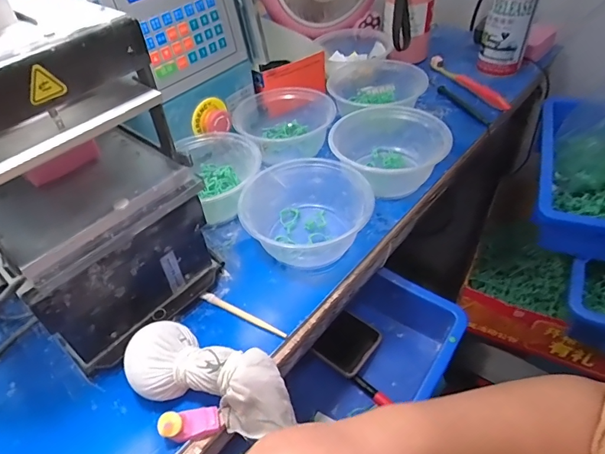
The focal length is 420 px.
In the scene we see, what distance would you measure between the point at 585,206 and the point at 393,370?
351 millimetres

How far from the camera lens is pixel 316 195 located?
1.603ft

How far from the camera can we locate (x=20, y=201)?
0.310 meters

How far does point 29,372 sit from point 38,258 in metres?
0.176

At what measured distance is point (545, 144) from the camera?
64.4 centimetres

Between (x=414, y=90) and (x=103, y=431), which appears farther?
(x=414, y=90)

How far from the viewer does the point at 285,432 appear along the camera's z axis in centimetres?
23.9

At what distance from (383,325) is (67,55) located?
1.479ft

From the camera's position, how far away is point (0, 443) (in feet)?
1.095

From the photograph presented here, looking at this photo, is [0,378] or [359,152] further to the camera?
[359,152]

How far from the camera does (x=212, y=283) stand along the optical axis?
42.0 centimetres

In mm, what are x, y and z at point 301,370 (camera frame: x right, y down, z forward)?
(-2, 173, 506)

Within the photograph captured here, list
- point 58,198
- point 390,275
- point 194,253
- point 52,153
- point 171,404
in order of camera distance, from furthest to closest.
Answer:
point 390,275 > point 194,253 > point 171,404 > point 58,198 > point 52,153

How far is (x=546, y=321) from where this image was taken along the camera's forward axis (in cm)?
60.8

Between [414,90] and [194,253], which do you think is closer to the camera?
[194,253]

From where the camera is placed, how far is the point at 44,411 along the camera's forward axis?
350mm

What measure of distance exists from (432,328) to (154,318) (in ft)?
1.045

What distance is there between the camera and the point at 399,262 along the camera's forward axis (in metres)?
1.317

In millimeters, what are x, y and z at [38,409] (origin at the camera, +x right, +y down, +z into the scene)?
(-230, 159, 351)

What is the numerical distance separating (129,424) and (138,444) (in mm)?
19

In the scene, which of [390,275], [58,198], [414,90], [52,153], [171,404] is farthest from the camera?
[414,90]

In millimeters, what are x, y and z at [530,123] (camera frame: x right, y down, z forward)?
(435, -197, 833)

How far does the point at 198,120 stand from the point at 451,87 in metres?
0.395
